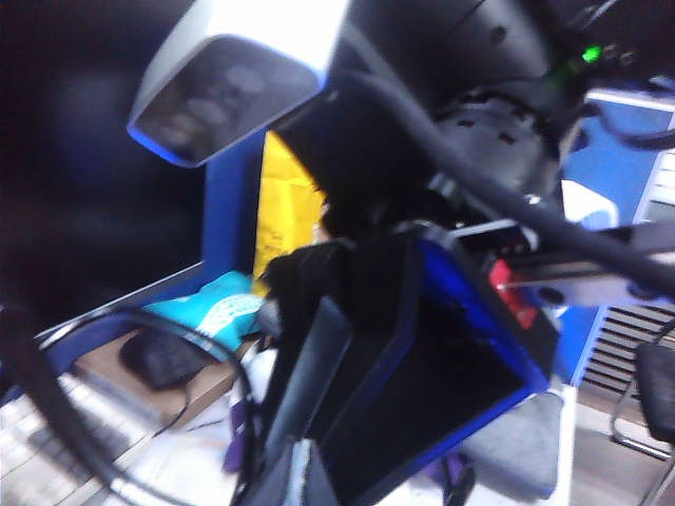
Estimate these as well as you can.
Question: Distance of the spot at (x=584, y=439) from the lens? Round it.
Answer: That's 182 cm.

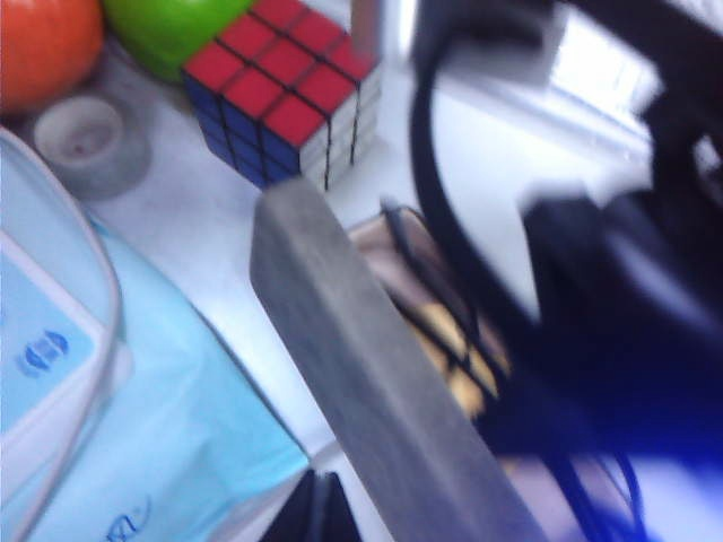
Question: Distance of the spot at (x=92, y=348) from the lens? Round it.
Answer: That's 17 cm.

